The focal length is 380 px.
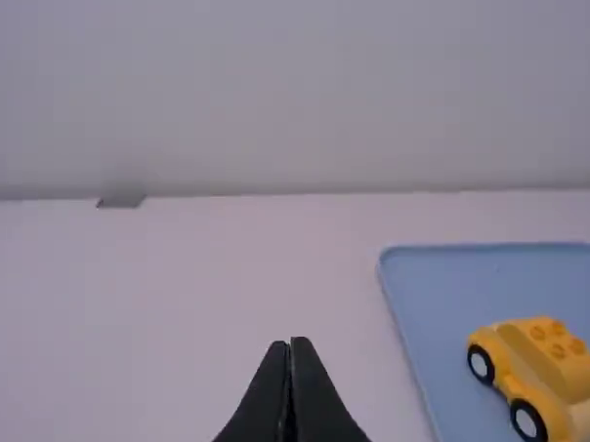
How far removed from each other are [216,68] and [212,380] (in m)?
0.390

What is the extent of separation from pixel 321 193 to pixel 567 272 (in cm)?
33.3

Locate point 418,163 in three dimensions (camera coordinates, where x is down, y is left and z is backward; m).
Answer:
(-0.088, -0.188, -0.586)

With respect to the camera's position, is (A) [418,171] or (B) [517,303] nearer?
(B) [517,303]

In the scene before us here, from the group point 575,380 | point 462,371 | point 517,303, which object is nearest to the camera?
point 575,380

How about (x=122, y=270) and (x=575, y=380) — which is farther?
(x=122, y=270)

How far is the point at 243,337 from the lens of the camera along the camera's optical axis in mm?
348

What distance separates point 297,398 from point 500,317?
14.19 inches

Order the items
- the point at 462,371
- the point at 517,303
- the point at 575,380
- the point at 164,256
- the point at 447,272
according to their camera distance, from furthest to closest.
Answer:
1. the point at 164,256
2. the point at 447,272
3. the point at 517,303
4. the point at 462,371
5. the point at 575,380

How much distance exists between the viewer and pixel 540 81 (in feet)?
1.733

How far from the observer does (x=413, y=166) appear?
1.933ft

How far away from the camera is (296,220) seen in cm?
52.1

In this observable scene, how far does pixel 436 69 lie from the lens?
0.516m

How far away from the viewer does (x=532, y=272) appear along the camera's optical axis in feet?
1.383

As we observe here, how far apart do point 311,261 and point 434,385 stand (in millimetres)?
188

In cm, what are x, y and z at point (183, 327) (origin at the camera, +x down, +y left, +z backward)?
(10.0, 10.5, -35.6)

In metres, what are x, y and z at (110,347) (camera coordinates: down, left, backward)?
(0.113, 0.163, -0.336)

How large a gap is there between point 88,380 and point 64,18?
0.434m

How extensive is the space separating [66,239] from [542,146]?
68.4 cm

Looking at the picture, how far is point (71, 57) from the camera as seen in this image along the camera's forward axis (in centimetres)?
49.4

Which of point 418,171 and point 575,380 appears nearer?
point 575,380

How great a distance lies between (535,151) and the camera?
0.584 m

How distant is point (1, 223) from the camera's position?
1.648 feet
